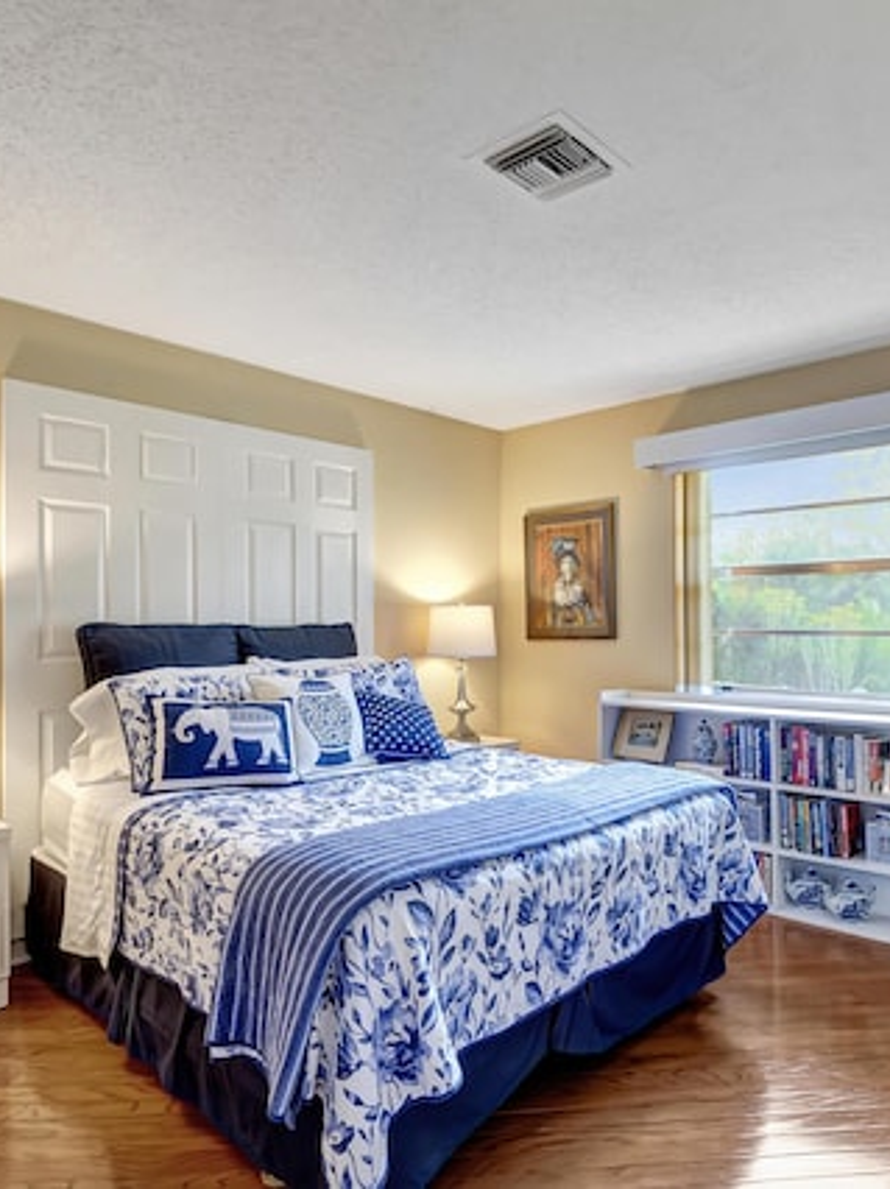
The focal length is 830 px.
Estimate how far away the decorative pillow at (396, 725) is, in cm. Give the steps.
Edge pixels: (363, 739), (445, 739)
Actual size ≈ 31.0 cm
Apparent size = 445 - 363 = 82 px
Depth = focal length * actual size / apparent size = 830 * 31.0 / 82 = 313.8 cm
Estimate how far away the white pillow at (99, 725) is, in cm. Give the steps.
Edge pixels: (98, 682), (116, 782)
Actual size ≈ 35.0 cm
Apparent size = sqrt((116 - 98)^2 + (782 - 682)^2) = 102 px
Depth = focal length * actual size / apparent size = 830 * 35.0 / 102 = 284.8 cm
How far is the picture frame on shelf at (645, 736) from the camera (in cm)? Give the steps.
Edge pixels: (612, 735), (671, 735)
Actual size ≈ 29.0 cm
Apparent size = 671 - 612 = 59 px
Depth = focal length * actual size / apparent size = 830 * 29.0 / 59 = 408.0 cm
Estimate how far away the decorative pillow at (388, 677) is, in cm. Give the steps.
Edge pixels: (349, 671), (420, 681)
Actual size ≈ 28.9 cm
Apparent size = sqrt((420 - 349)^2 + (681 - 671)^2) = 72 px
Depth = focal length * actual size / apparent size = 830 * 28.9 / 72 = 333.2 cm
